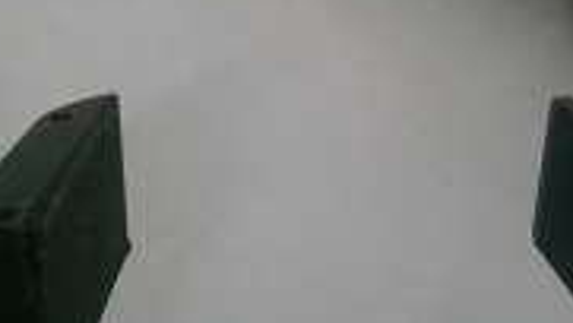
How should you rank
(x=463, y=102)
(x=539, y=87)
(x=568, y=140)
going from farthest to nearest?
(x=539, y=87) > (x=463, y=102) > (x=568, y=140)

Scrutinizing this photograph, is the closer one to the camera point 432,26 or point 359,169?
point 359,169

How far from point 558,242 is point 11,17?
13.9 centimetres

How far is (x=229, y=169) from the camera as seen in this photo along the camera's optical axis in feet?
0.60

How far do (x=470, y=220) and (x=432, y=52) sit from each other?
0.06m

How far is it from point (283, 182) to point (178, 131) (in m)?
0.03

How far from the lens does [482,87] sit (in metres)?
0.24

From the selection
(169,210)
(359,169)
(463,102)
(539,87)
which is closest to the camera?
(169,210)

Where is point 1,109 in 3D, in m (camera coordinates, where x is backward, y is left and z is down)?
(-0.161, 0.068, -0.013)

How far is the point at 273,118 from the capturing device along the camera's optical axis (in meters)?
0.20

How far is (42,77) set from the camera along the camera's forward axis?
0.556ft

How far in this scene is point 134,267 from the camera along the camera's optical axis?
15.9 centimetres

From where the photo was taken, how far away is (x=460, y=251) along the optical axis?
0.21 metres

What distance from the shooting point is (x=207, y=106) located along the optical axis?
0.616 ft

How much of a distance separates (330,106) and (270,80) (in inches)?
0.80

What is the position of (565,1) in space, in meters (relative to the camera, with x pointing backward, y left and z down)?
(-0.293, -0.118, -0.068)

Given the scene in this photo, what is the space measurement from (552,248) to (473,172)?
0.375ft

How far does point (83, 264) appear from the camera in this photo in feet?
0.28

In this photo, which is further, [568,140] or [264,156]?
[264,156]

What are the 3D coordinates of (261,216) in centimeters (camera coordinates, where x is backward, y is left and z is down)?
(-18.1, 0.7, 1.4)

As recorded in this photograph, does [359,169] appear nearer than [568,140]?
No

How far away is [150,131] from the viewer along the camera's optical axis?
0.18m
